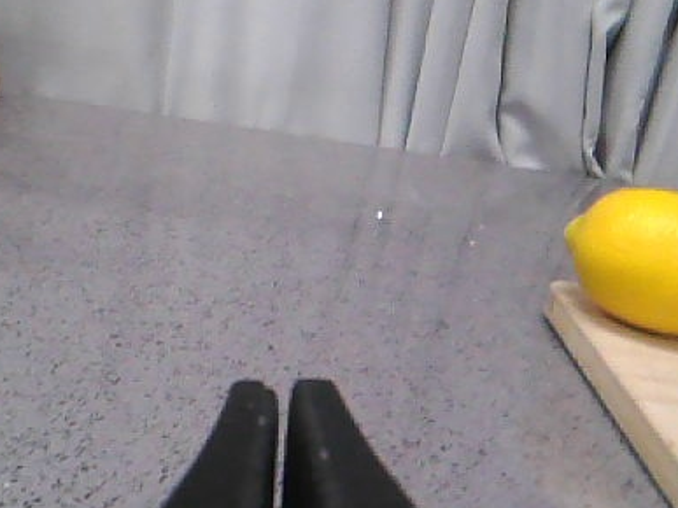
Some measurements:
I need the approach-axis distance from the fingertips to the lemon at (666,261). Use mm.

Roughly 245 mm

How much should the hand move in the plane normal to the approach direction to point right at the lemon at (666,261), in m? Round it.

0.17 m right, 0.09 m down

